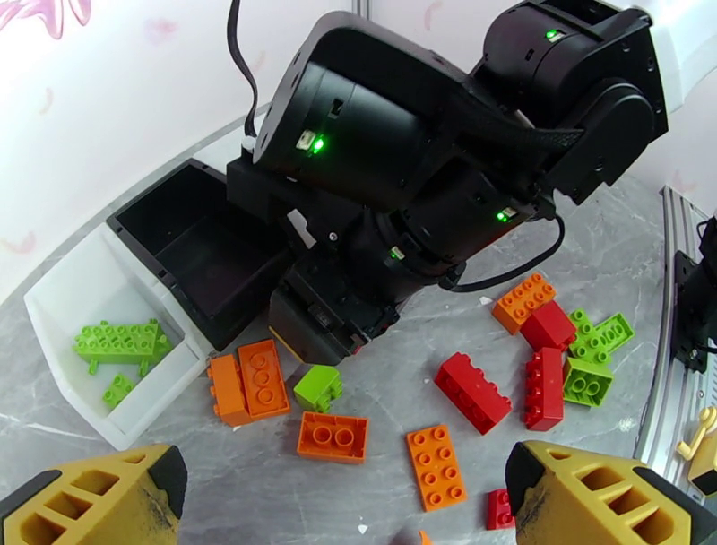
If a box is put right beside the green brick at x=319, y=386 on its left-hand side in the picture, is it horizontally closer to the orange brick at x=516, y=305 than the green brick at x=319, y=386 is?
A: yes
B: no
B

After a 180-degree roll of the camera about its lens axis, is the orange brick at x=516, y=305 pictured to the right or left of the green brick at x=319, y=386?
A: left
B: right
A

